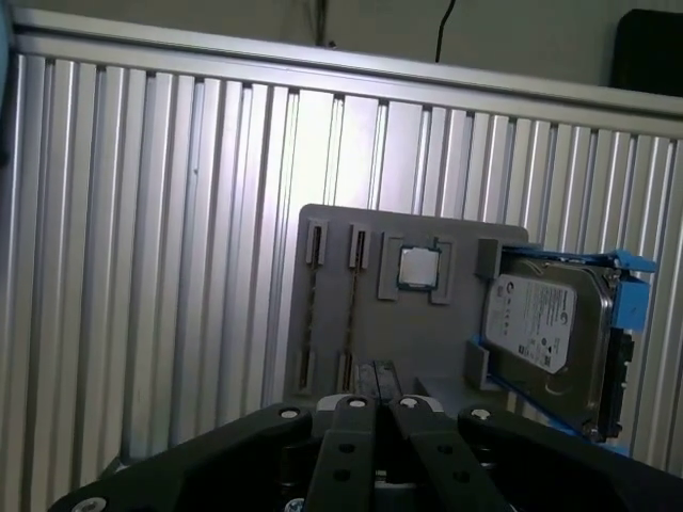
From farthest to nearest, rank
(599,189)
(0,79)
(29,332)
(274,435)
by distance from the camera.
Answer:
(599,189) > (29,332) > (0,79) > (274,435)

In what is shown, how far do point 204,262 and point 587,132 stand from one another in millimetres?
363

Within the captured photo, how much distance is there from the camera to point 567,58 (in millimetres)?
788

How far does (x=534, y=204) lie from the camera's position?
0.382 m

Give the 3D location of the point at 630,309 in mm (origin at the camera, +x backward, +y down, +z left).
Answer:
(-228, 27, -157)

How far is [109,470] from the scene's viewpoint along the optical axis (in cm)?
35.0

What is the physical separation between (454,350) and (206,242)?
0.777 feet

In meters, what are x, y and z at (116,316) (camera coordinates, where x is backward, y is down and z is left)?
(-0.358, 0.047, 0.193)

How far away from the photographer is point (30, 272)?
350 mm

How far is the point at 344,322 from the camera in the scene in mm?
366

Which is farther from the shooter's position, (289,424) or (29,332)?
(29,332)

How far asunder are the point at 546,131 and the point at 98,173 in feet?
1.284

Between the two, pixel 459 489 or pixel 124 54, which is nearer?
pixel 459 489

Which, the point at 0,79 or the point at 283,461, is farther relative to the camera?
the point at 0,79

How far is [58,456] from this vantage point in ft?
1.189

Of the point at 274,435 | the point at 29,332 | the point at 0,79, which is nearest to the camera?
the point at 274,435

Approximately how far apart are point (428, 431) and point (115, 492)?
0.067m

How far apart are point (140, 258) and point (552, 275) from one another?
322 millimetres

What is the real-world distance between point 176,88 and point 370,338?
269mm

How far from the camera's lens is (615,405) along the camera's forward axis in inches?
9.23

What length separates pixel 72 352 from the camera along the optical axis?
1.173 ft

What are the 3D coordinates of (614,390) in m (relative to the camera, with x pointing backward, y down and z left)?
(-0.234, 0.073, -0.153)

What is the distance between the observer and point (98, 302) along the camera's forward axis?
0.356 metres
